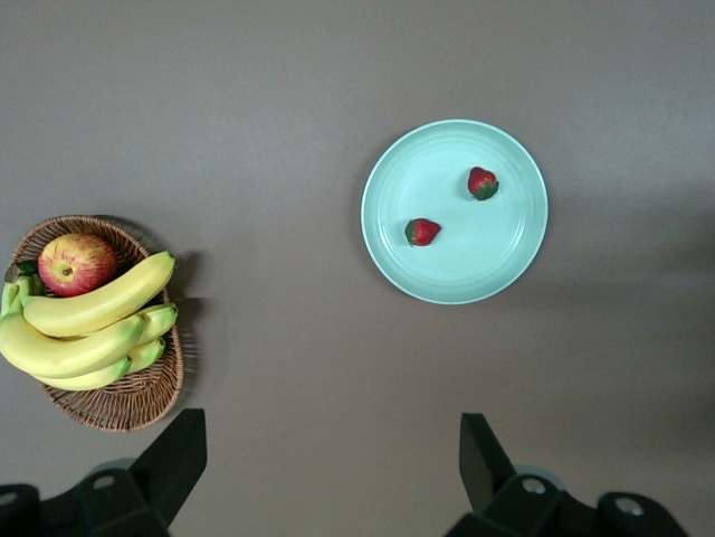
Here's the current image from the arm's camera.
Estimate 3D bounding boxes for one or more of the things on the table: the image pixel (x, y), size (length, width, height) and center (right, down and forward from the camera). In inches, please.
turquoise plate: [480, 248], [7.6, 7.6, 0.8], [4.1, -2.4, 19.0] in

